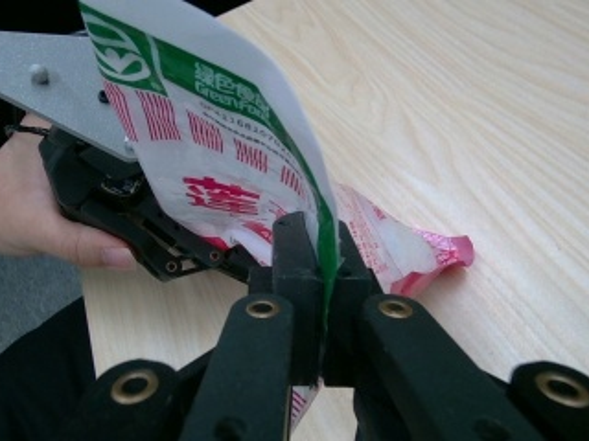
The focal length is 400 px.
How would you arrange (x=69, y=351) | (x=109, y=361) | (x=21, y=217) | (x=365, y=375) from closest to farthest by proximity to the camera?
1. (x=365, y=375)
2. (x=21, y=217)
3. (x=109, y=361)
4. (x=69, y=351)

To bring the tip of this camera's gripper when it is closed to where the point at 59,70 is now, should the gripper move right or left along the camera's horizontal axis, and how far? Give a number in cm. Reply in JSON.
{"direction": "left", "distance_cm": 7.9}

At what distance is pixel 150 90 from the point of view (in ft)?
0.347

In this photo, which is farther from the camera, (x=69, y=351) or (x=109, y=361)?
(x=69, y=351)

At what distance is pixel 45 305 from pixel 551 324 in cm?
109.4

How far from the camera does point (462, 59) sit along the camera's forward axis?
31.2 centimetres

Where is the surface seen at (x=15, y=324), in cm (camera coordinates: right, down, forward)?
(-70.3, 26.2, 95.8)

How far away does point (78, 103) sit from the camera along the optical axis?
0.127 meters

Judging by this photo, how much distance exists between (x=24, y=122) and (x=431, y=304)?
0.748 ft

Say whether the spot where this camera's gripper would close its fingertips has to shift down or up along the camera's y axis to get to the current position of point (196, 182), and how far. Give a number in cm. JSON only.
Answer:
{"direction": "up", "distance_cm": 2.2}

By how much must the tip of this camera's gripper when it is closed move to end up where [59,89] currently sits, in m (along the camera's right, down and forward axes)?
(-0.078, -0.051, 0.012)

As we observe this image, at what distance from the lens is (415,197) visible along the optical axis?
25.4 centimetres

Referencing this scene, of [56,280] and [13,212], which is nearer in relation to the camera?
[13,212]

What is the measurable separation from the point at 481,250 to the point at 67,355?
315 mm

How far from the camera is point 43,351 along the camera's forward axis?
0.319 m

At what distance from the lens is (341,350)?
0.082 meters

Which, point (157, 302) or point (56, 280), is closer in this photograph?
point (157, 302)

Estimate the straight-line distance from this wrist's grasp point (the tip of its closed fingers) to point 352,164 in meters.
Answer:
0.174

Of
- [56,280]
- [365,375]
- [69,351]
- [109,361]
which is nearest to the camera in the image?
[365,375]

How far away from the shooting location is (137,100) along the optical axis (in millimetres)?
110

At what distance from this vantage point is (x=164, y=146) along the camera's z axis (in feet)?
0.409

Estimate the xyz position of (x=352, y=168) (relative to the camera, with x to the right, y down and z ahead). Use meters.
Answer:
(0.039, -0.036, 0.275)

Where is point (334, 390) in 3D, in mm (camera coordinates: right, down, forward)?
(20, 86, 202)

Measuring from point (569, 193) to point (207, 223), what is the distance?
0.208 meters

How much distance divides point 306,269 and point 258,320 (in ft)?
0.063

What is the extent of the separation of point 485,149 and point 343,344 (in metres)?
0.226

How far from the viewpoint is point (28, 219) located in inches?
7.44
